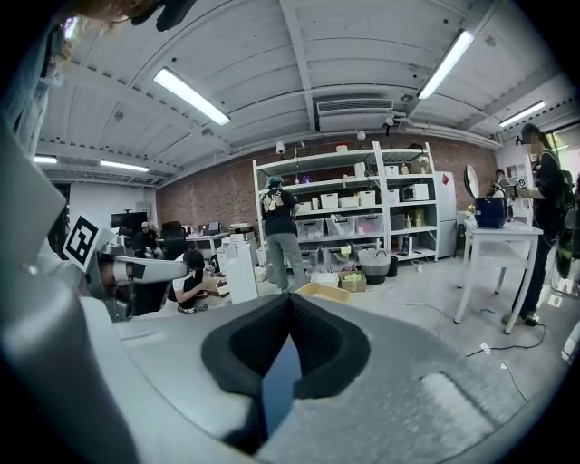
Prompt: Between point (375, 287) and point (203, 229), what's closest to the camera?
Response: Pretty sure it's point (375, 287).

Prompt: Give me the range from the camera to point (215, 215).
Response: Roughly 10.3ft.

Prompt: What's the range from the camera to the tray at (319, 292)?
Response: Depth: 1.5ft.

